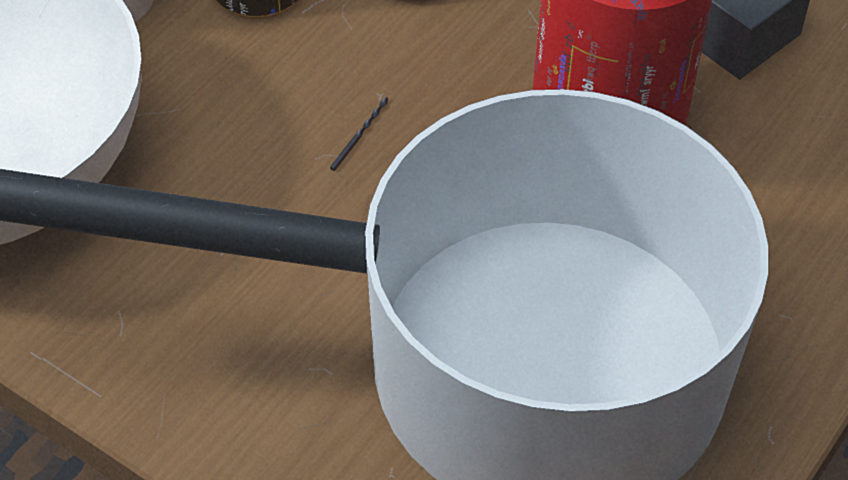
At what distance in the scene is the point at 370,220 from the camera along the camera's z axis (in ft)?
2.372

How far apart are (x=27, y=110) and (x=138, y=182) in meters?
0.075

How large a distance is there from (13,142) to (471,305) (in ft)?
0.828

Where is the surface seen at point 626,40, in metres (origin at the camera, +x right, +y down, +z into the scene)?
(0.092, -0.091, 0.774)

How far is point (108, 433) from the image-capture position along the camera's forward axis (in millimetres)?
768

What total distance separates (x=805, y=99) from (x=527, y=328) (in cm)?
21.4

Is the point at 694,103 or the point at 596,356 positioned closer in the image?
the point at 596,356

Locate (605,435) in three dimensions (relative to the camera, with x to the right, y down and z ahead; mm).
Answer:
(73, 79, 685)

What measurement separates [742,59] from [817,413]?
0.682 ft

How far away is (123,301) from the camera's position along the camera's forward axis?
0.812m

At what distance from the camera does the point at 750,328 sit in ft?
2.306

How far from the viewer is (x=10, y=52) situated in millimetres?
884

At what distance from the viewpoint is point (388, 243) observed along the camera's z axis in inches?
30.19

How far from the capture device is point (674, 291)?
0.814 meters

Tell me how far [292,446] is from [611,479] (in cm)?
14.6

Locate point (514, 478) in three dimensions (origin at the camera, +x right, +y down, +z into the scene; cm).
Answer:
(3.8, 10.1, 71.9)

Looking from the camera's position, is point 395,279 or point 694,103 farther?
point 694,103

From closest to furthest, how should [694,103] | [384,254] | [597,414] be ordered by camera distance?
[597,414] → [384,254] → [694,103]

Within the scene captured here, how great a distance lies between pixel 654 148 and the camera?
776 mm

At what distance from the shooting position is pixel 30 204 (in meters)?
0.698

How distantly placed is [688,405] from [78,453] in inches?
11.25

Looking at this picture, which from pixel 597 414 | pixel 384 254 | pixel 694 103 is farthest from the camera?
pixel 694 103

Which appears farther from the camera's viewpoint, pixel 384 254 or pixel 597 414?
pixel 384 254
